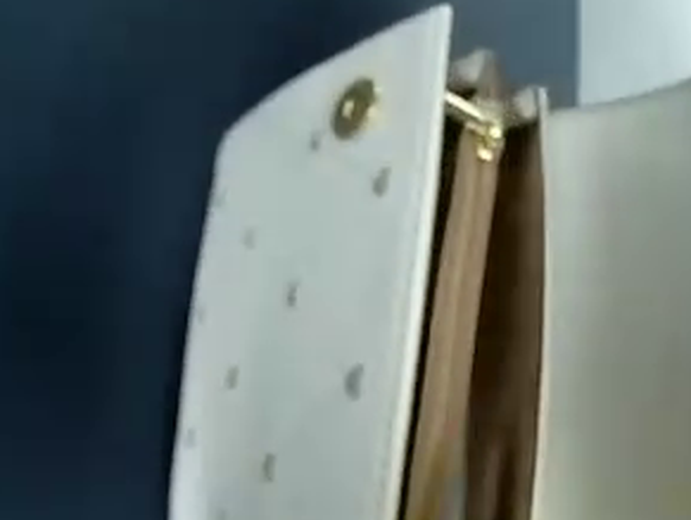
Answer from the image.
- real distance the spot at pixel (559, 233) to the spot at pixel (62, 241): 0.191m
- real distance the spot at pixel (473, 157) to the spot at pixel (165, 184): 0.147m
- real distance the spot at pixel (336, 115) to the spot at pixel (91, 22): 0.153m
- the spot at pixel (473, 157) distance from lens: 0.129m
